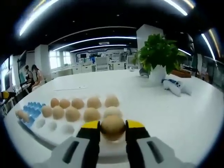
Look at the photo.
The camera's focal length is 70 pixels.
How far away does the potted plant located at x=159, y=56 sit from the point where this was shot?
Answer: It's 32.6 cm away.
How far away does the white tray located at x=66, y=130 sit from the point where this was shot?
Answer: It's 11.8 cm away.
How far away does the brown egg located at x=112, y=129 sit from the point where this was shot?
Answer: It's 9.1 cm away.
